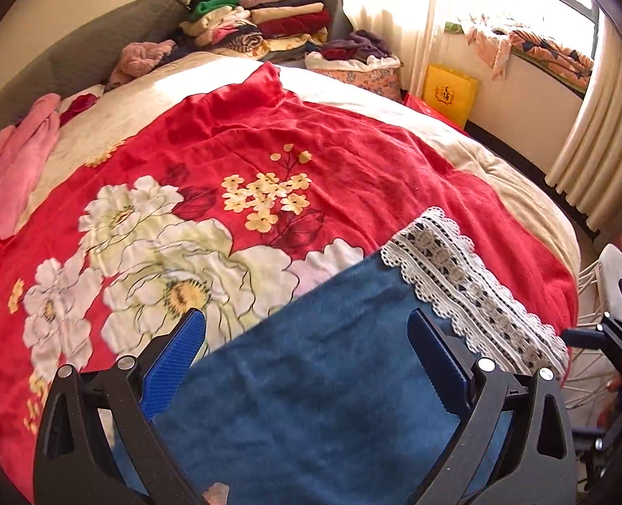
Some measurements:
> Would you say point 318,438 lies more than 7.7 cm from where the camera is? Reply YES or NO.
YES
> How far apart are point 408,46 and point 417,178 in real space, point to point?
144.3 cm
> Is point 417,178 less than 50 cm out from the lens? Reply YES or NO.
YES
> Is point 358,442 in excess of 6 cm from the lens? Reply YES or NO.
YES
> how far away is point 187,190 from the camera in this shot
25.5 cm
